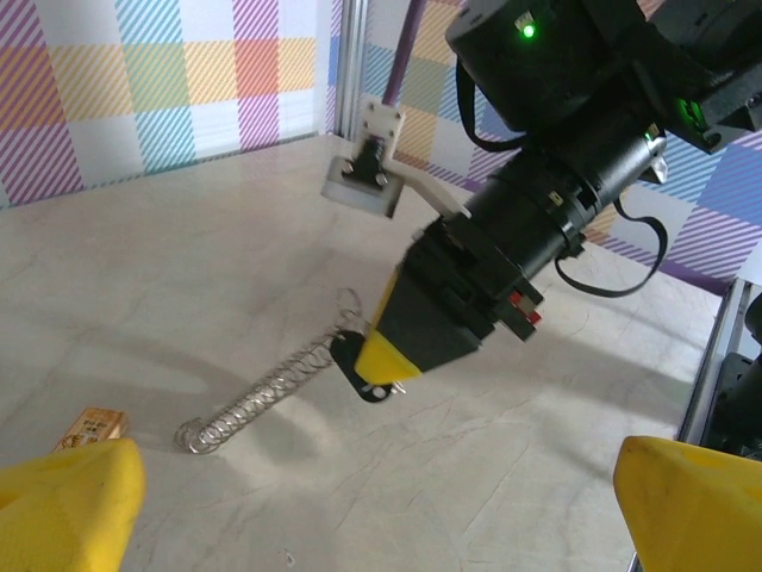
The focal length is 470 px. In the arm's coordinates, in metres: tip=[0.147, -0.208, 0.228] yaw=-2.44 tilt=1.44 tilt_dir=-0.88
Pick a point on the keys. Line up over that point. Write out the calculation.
Keys: pixel (268, 391)
Spot straight below the gripper: below the image
Error right in the image ≈ -0.051 m
Error up in the image ≈ 0.166 m
Image right, in the arm's axes = (cos(yaw), sin(yaw)) = (cos(-2.44), sin(-2.44)) = (-0.764, -0.645)
Image up, in the arm's axes = (-sin(yaw), cos(yaw)) = (0.645, -0.764)
Move = error right × image right + error up × image up = -0.051 × (-0.764, -0.645) + 0.166 × (0.645, -0.764) = (0.146, -0.094) m
Goal = tip + move = (0.147, -0.208) + (0.146, -0.094) = (0.293, -0.302) m
Length of the move = √(0.146² + (-0.094)²) = 0.174 m
Lined up before moving (within 0.02 m)? 0.174 ≥ 0.02, so no
